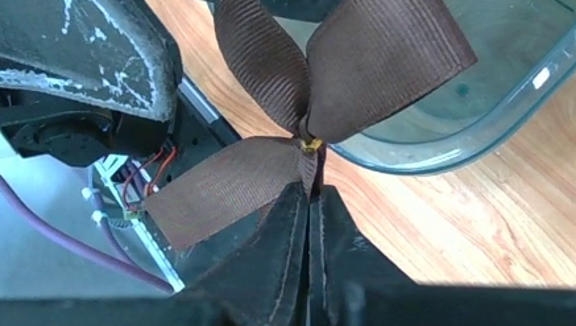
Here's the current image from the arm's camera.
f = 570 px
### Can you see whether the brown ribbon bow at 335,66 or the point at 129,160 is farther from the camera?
point at 129,160

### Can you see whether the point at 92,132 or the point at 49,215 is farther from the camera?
point at 49,215

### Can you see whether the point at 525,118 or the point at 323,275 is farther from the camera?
point at 525,118

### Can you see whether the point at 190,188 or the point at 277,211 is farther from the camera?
point at 190,188

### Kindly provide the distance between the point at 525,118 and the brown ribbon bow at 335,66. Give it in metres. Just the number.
0.168

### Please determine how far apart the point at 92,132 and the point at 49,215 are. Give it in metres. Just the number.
0.223

